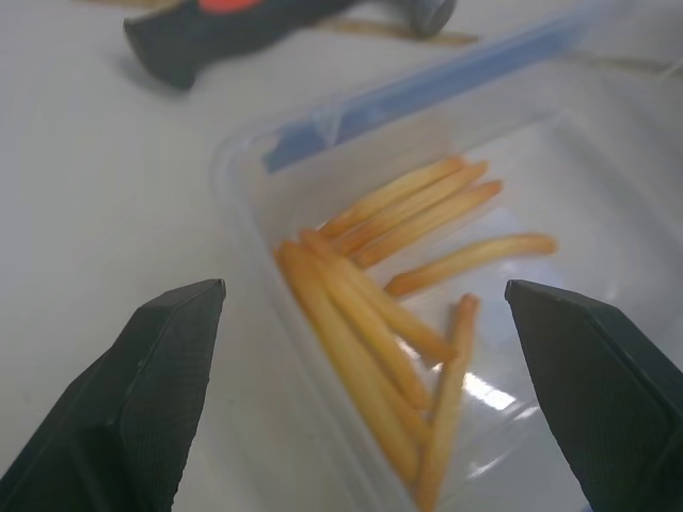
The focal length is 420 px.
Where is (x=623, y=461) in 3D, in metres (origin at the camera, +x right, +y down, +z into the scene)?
(0.043, 0.031, 0.063)

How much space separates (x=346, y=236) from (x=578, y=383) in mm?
108

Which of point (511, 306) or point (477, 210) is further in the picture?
point (477, 210)

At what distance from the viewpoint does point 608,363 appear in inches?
2.60

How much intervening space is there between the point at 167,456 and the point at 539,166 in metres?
0.197

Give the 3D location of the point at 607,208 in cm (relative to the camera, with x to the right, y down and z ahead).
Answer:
(12.7, -2.3, 19.9)

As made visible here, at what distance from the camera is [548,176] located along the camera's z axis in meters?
0.200

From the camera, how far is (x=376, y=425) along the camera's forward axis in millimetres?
139

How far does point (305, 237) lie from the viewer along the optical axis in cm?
16.2

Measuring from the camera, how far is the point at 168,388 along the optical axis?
0.069 metres

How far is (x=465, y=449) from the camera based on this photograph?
0.497 feet

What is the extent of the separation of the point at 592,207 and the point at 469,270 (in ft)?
0.248

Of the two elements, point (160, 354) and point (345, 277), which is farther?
point (345, 277)

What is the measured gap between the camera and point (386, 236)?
0.563ft

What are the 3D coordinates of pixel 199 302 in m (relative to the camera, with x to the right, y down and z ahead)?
(-0.028, 0.009, 0.083)

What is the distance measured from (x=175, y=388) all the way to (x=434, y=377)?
10.7 centimetres

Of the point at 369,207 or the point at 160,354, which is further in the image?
the point at 369,207

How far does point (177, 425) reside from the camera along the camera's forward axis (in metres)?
0.071

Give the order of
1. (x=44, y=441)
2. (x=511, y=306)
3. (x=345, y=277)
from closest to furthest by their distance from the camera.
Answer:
(x=44, y=441)
(x=511, y=306)
(x=345, y=277)

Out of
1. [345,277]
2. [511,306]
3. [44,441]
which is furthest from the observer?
[345,277]

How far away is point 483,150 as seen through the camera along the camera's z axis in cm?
19.8

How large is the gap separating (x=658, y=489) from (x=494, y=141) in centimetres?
17.0

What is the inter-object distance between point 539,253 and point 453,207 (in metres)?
0.044
